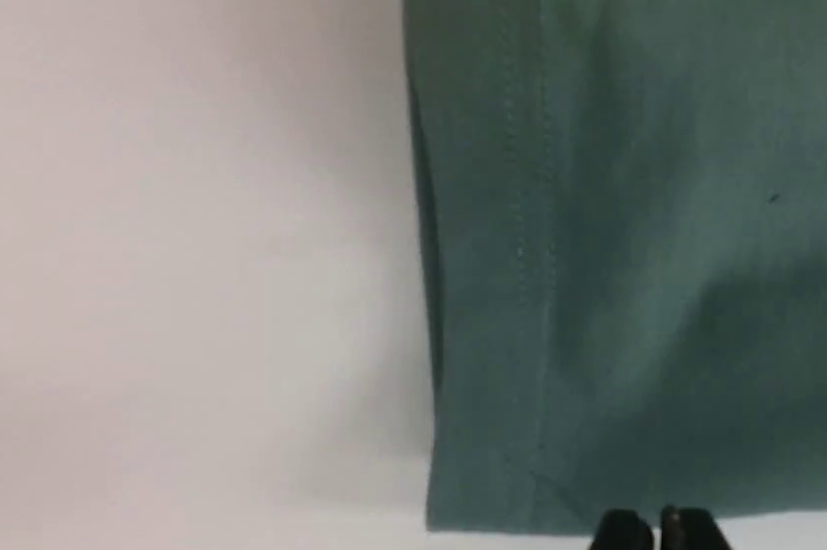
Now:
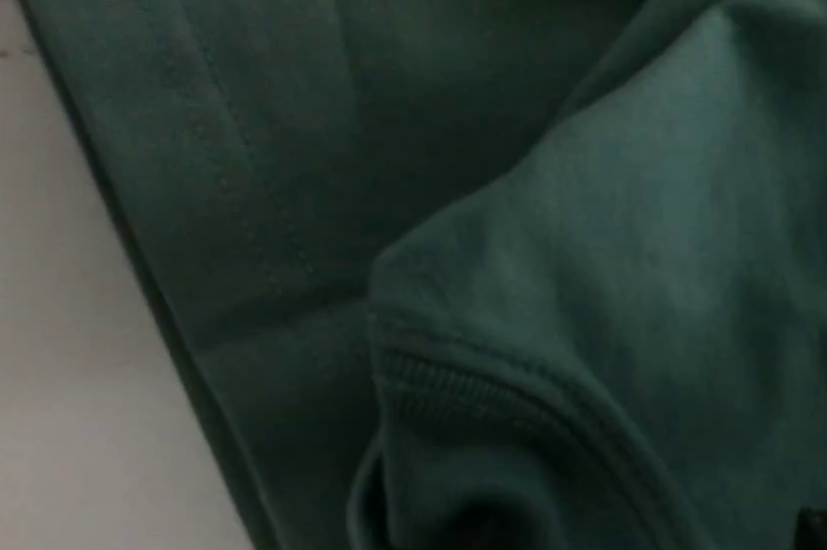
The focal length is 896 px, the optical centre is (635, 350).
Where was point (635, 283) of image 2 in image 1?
out of view
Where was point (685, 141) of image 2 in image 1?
out of view
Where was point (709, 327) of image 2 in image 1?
out of view
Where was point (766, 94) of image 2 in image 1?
out of view
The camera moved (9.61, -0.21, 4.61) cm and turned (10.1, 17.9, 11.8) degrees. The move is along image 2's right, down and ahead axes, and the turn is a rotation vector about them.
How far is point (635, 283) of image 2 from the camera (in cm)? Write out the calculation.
In image 1: out of view, so can't triangulate
Estimated depth: about 16.7 cm
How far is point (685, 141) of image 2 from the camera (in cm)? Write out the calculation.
In image 1: out of view, so can't triangulate
Estimated depth: about 17.1 cm
